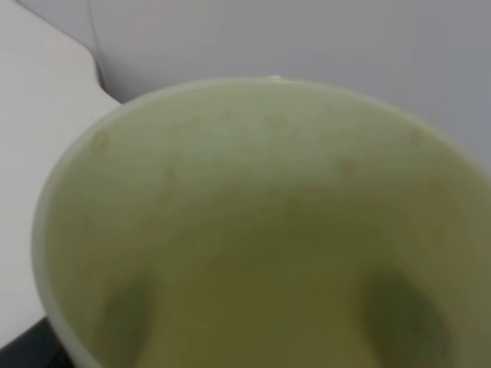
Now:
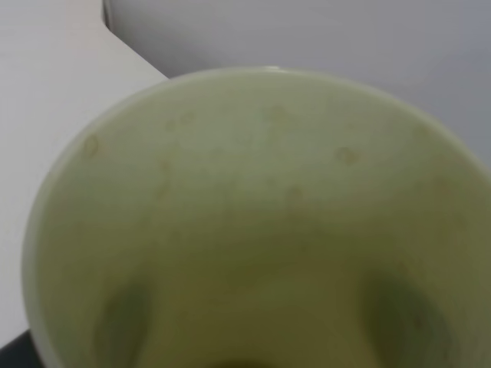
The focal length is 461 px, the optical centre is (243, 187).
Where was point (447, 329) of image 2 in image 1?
on the gripper
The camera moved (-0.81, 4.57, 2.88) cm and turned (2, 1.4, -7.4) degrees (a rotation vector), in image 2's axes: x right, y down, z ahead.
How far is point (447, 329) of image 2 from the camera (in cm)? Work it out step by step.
In image 1: it moves with the camera, so can't triangulate
Depth by eye ≈ 10.7 cm
